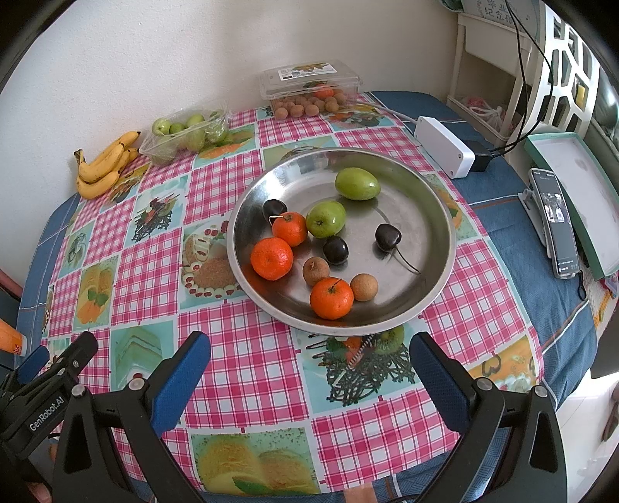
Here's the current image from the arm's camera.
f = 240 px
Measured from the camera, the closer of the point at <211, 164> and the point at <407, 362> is the point at <407, 362>.
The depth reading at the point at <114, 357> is 20.9 centimetres.
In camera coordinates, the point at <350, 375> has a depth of 18.8 centimetres.
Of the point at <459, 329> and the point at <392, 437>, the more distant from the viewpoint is the point at <459, 329>.
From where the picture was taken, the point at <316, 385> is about 18.7 centimetres away.
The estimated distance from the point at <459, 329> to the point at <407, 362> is 6.3 centimetres.
